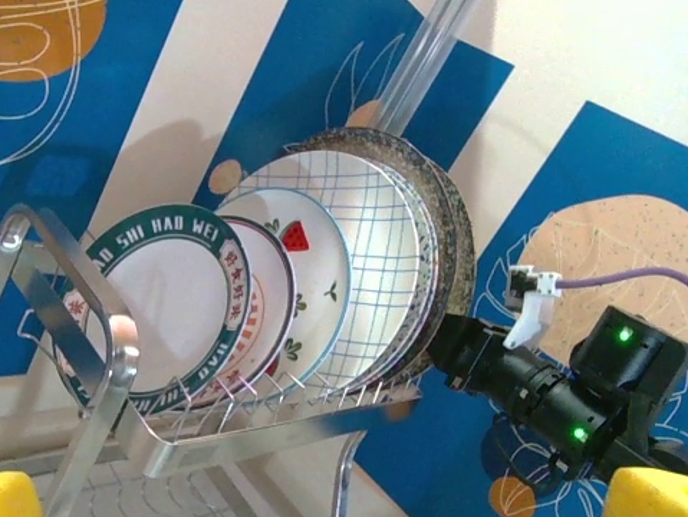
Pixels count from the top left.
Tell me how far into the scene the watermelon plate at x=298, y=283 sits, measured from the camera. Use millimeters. ~504 millimeters.
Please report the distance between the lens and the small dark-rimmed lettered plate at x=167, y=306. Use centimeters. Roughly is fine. ~44 centimeters.
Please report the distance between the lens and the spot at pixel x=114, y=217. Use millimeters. ~630 millimeters.
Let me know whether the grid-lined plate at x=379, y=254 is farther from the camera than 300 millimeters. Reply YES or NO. YES.
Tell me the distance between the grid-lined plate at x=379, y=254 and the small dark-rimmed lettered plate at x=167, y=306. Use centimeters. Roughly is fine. ~19 centimeters.
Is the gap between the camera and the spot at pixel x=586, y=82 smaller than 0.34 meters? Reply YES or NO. NO.
